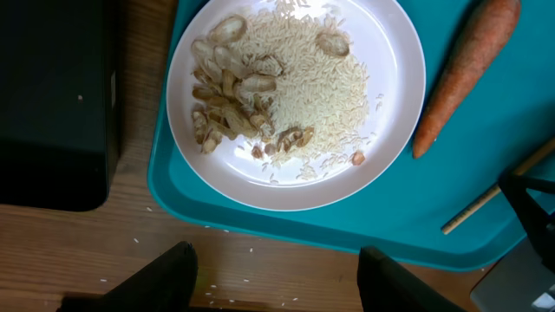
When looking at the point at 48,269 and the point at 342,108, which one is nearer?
the point at 342,108

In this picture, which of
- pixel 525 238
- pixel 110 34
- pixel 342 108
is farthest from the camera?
pixel 525 238

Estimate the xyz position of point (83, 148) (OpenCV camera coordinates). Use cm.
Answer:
(-15.7, -0.7, 22.5)

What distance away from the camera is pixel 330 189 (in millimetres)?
256

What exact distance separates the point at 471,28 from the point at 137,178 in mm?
283

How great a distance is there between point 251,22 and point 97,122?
14.0 cm

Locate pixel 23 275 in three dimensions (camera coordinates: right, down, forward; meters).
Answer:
(-0.270, 0.126, 0.296)

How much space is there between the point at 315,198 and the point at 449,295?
31.1 centimetres

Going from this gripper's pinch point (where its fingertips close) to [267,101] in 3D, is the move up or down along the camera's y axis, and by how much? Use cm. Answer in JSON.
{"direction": "up", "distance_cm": 7.3}

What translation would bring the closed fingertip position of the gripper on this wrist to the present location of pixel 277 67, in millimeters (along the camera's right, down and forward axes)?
(1, -94, 94)

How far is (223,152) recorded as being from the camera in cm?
23.4

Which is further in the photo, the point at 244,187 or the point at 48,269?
the point at 48,269

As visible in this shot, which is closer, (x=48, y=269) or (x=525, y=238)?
(x=48, y=269)

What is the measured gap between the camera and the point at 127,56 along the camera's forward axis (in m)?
0.194

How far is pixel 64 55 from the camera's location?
189 mm

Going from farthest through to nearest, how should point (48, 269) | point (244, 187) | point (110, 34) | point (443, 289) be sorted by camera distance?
1. point (443, 289)
2. point (48, 269)
3. point (244, 187)
4. point (110, 34)

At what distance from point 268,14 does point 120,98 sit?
0.123m

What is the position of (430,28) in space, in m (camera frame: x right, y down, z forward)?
(0.110, -0.093, 0.201)

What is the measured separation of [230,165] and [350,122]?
0.351 ft

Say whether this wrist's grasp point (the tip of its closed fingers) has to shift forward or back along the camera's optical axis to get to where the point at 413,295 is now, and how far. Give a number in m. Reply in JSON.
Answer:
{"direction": "back", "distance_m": 0.034}

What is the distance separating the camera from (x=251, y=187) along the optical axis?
0.250 m

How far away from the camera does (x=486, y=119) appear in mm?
248

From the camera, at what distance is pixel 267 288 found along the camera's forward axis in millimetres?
353

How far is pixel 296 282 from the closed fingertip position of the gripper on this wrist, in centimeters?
28.6

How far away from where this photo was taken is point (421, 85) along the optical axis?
7.99 inches

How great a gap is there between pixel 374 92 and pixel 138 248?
0.902 feet

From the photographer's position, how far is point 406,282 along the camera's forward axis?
0.218ft
